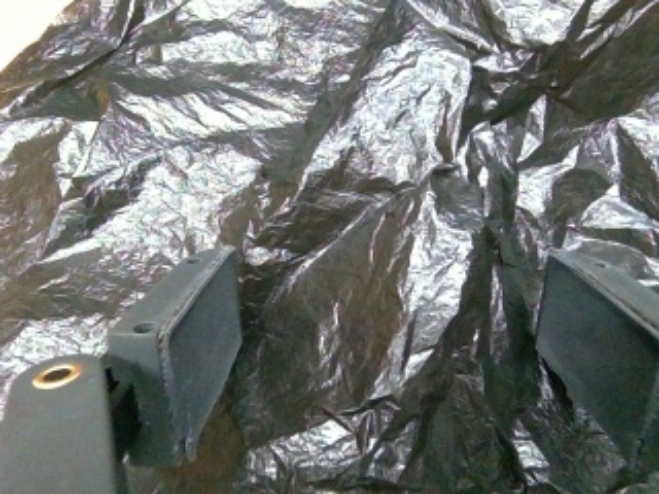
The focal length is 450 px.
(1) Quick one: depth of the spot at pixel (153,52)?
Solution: 0.158 m
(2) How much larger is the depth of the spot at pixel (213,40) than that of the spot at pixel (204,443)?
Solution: 0.069 m
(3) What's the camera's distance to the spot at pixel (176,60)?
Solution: 0.155 m
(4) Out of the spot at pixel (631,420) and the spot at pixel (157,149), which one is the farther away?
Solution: the spot at pixel (157,149)
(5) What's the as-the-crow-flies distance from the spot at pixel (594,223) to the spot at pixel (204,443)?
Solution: 0.099 m
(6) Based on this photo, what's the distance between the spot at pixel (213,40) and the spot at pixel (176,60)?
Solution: 0.015 m
